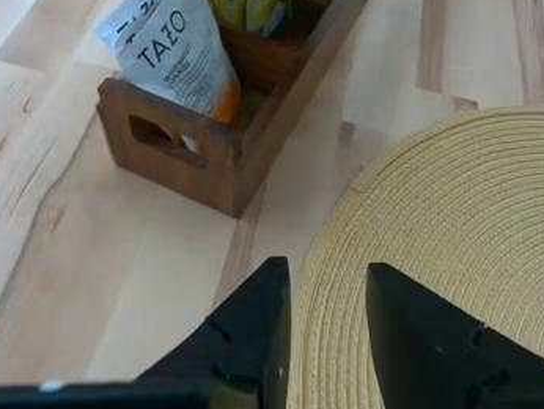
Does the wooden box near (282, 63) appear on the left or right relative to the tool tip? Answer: left
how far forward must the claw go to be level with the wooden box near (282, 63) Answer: around 19 centimetres
